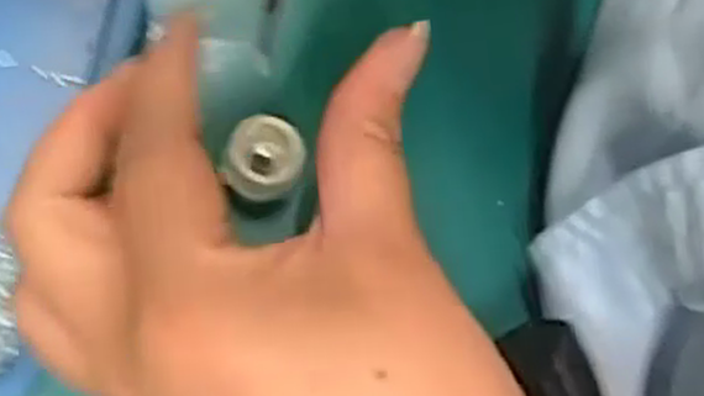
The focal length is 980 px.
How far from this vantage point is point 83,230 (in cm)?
20.8

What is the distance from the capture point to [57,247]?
0.674ft

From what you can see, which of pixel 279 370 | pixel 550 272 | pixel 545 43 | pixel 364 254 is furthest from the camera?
pixel 545 43

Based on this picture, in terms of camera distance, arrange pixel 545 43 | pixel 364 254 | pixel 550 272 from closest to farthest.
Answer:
pixel 364 254, pixel 550 272, pixel 545 43

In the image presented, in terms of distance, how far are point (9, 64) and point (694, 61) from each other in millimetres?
193

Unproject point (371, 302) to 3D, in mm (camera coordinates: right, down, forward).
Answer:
(4, 21, 201)

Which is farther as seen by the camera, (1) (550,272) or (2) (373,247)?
(1) (550,272)

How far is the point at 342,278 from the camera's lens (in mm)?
201

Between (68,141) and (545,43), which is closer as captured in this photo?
(68,141)

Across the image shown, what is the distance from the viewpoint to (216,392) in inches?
7.40

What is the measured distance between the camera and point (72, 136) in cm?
21.9

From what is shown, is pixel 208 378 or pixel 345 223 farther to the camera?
pixel 345 223

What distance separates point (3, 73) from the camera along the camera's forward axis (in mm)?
292

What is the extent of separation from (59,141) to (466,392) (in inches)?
4.11

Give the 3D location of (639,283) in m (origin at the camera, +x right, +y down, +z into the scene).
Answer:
(0.075, 0.022, 0.272)

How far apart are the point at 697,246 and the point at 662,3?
0.065m

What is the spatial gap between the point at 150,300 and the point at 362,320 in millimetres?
42

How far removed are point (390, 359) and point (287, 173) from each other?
3.36 inches

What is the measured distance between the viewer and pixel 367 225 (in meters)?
0.215

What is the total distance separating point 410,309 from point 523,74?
0.151 meters

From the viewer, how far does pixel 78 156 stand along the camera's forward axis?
0.217 meters

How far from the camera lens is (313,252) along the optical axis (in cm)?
20.4

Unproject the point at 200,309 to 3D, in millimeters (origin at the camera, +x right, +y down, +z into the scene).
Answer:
(-29, 21, 185)
